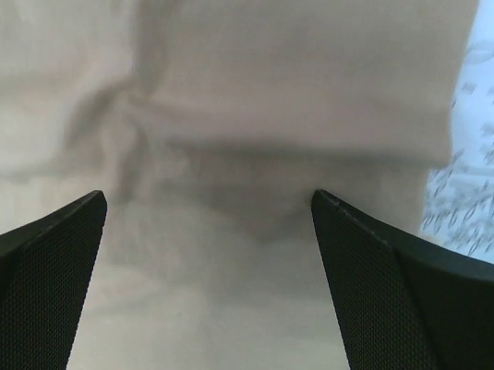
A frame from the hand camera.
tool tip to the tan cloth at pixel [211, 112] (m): 0.036
